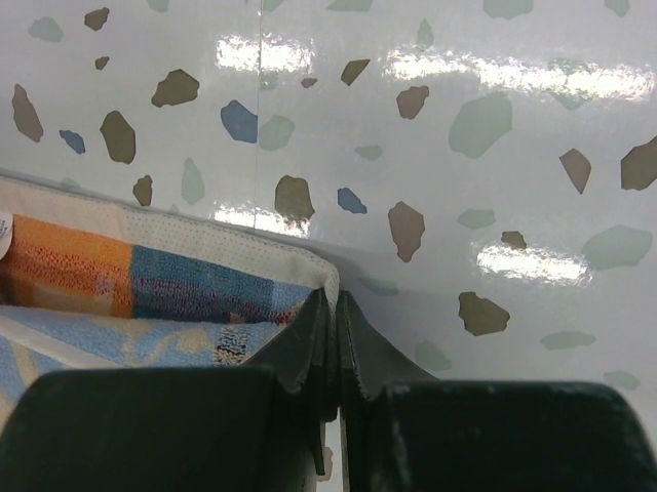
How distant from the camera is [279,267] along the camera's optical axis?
14.8 cm

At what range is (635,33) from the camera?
4.27 inches

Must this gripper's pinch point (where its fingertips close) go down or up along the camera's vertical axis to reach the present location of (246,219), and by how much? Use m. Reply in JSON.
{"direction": "up", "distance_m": 0.030}

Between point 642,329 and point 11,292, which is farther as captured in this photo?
point 11,292

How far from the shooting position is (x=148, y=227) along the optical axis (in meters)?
0.155

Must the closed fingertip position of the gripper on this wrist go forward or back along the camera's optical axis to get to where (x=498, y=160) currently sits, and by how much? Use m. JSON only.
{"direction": "back", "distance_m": 0.024}

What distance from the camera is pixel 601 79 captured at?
11.3cm

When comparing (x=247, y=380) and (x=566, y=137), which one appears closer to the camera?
(x=247, y=380)

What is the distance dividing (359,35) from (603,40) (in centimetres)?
6.8

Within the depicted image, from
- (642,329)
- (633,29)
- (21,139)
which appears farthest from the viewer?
(21,139)

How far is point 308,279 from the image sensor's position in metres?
0.147

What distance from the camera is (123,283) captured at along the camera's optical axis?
163 millimetres

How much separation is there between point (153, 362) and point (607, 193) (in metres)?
0.155

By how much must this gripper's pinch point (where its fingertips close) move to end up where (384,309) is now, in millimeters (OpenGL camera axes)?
(19, -3, 0)

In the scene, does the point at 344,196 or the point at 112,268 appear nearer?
the point at 344,196

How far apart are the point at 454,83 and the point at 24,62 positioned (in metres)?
0.155

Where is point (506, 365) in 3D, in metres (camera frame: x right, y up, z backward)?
(0.062, -0.041, -0.147)

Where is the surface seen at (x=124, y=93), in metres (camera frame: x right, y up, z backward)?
(-0.076, 0.057, -0.144)

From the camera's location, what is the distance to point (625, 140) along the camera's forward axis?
0.117 metres

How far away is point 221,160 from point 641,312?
151mm

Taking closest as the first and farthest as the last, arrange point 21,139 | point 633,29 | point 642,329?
point 633,29 < point 642,329 < point 21,139

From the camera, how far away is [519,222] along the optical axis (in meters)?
0.130

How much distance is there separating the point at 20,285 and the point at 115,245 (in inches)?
2.15

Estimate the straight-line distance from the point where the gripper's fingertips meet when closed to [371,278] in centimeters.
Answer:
1.6

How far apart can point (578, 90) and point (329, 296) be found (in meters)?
0.100

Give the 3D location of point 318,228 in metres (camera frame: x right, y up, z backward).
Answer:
(-0.006, 0.009, -0.145)

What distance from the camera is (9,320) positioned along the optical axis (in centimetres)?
14.5
